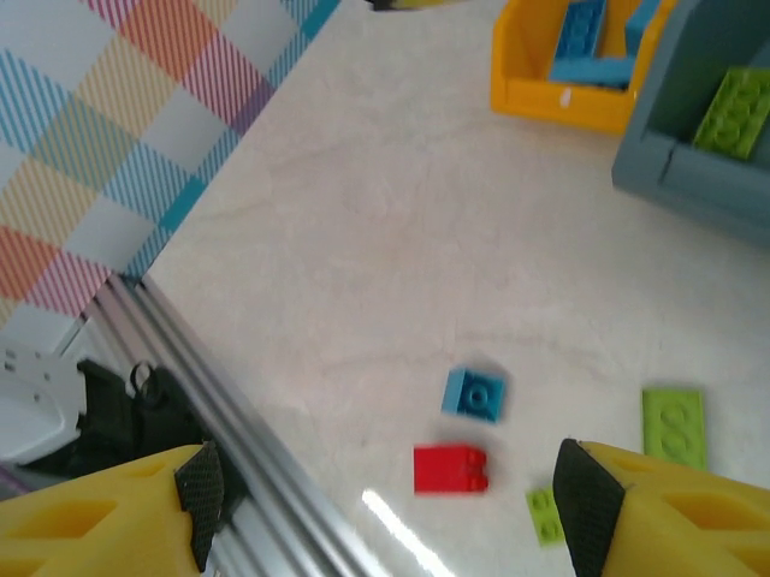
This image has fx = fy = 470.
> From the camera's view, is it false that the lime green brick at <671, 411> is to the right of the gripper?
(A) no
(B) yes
(A) no
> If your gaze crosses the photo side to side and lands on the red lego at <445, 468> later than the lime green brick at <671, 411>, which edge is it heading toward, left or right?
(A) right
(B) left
(B) left
